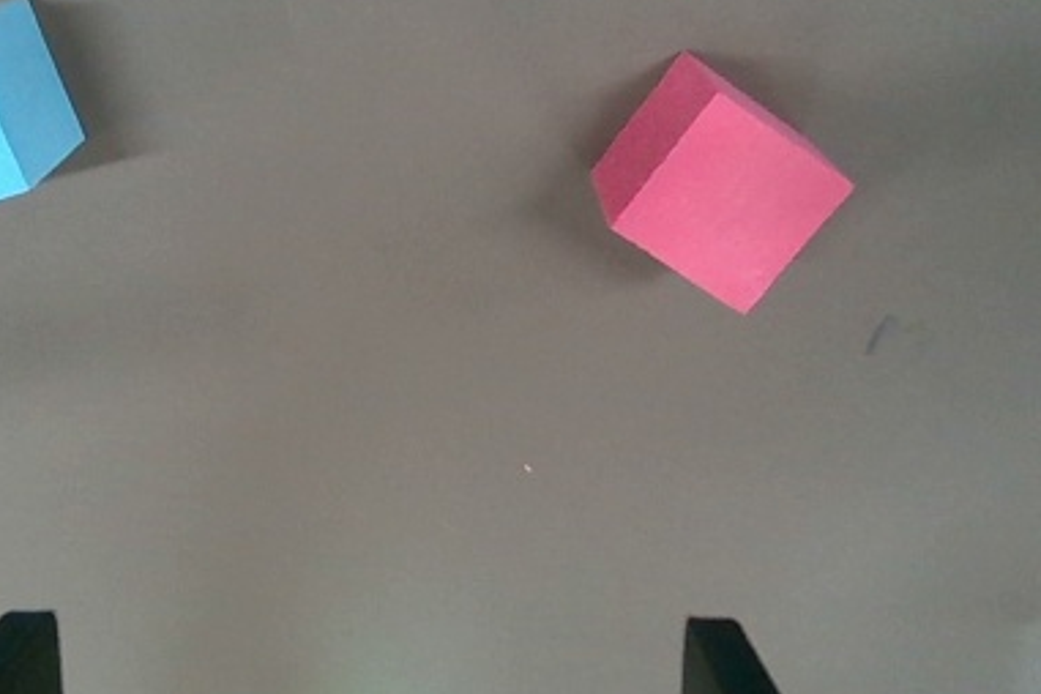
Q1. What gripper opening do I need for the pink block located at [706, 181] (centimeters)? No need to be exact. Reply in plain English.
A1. I'd put it at 8 cm.

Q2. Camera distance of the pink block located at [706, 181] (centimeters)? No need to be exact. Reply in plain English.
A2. The camera is 36 cm from the pink block located at [706, 181].

